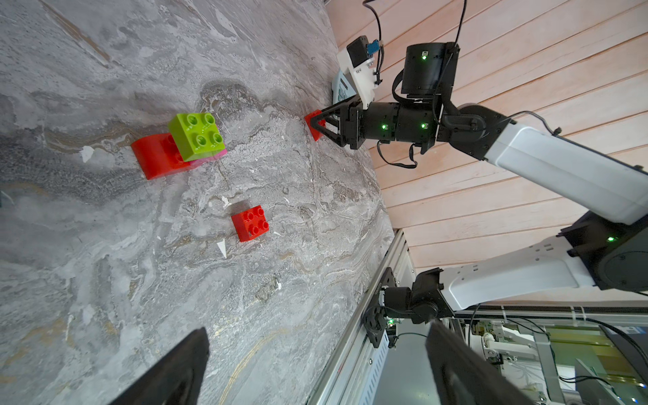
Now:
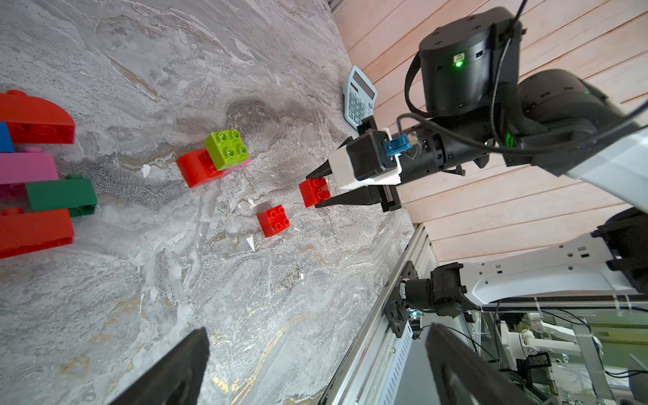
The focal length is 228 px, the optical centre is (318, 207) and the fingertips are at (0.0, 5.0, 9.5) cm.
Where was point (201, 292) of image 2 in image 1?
[155, 309]
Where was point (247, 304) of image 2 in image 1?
[214, 322]
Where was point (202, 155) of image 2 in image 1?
[166, 140]
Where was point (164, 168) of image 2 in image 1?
[113, 152]
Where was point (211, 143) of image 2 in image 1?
[177, 127]
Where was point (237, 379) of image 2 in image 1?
out of view
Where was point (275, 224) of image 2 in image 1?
[253, 227]
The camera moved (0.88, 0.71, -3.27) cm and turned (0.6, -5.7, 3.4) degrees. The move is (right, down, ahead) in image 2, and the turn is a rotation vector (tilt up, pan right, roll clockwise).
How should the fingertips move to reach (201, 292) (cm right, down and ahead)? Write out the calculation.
Match in image 1: (155, 309)
Lens distortion: small
Corrected for the turn = (155, 309) rotated by (-0.6, 5.7, -3.4) degrees = (192, 314)
Disparity in y = 314 - 292 = 22 px
Pixels from centre = 314 - 207 = 107 px
Depth = (focal length * move down - pixels from centre * move ahead) / disparity = (228 * 0.71 - 107 * (-3.27)) / 22 = (161.88 - (-349.89)) / 22 = 511.77 / 22 = 23.3 cm
Right of the camera: about -12.0 cm
Down from the camera: about 8.2 cm
From the fingertips = (right, down, depth) - fingertips = (-12.0, 8.2, 23.3) - (0.0, 5.0, 9.5) = (-12.0, 3.2, 13.8) cm
Between the fingers? no
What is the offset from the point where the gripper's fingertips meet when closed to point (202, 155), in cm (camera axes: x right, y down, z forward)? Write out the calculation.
Match in image 1: (166, 140)
Lens distortion: small
Corrected for the turn = (166, 140) rotated by (-0.6, 5.7, -3.4) degrees = (194, 154)
Disparity in x = 194 - 202 = -8 px, too small to triangulate
Estimated depth: about 24.7 cm
Right of the camera: about -12.5 cm
Down from the camera: about -5.3 cm
From the fingertips = (right, down, depth) - fingertips = (-12.5, -5.3, 24.7) - (0.0, 5.0, 9.5) = (-12.5, -10.3, 15.2) cm
Between the fingers? no
